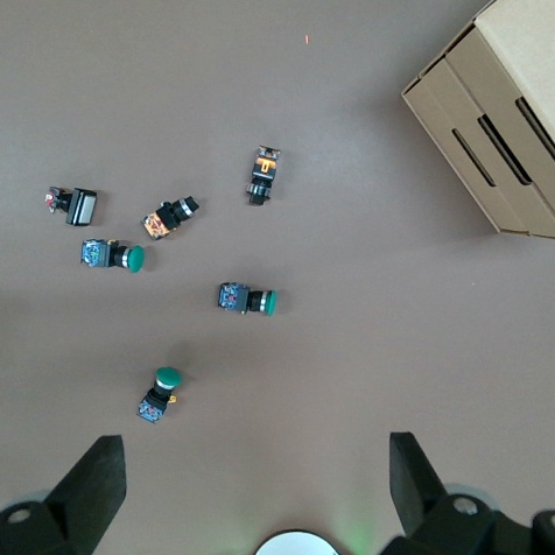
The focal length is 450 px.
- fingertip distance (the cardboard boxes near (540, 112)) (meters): 0.366
